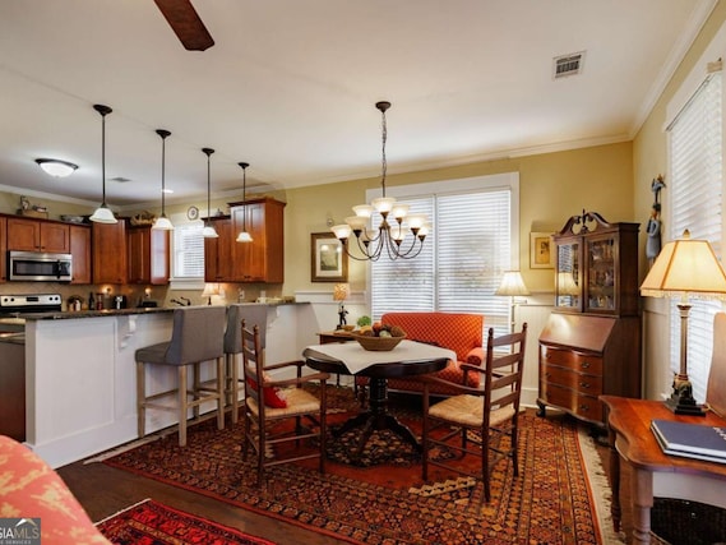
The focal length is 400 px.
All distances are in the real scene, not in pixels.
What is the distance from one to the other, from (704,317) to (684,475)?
56.2 inches

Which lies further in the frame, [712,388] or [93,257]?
[93,257]

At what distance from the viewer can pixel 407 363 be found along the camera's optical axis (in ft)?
8.67

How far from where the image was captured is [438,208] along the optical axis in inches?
185

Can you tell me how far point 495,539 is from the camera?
79.1 inches

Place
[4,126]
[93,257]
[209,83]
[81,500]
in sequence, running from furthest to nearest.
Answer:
[93,257], [4,126], [209,83], [81,500]

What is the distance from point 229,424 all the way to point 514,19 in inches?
147

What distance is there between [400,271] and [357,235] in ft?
6.01

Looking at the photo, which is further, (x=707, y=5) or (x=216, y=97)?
(x=216, y=97)

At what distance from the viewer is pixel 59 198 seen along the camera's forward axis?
20.9 feet

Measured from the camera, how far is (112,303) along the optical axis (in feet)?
22.6

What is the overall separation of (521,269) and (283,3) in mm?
3292

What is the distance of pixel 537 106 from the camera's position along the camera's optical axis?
10.6 feet

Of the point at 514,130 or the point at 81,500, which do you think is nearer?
the point at 81,500

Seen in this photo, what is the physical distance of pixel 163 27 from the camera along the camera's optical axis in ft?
7.33

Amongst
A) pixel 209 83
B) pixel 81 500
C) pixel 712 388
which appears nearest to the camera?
pixel 712 388

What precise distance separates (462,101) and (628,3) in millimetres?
1245

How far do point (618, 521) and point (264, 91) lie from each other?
11.2 ft

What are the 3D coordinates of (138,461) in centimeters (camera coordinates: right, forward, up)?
(-162, 294, -136)

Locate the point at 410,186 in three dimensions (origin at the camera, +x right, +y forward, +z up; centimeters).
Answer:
(57, 485, 103)

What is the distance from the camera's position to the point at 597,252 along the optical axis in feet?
11.3

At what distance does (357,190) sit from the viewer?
5134 mm

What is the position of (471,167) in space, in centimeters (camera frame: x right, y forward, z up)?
(122, 451, 117)
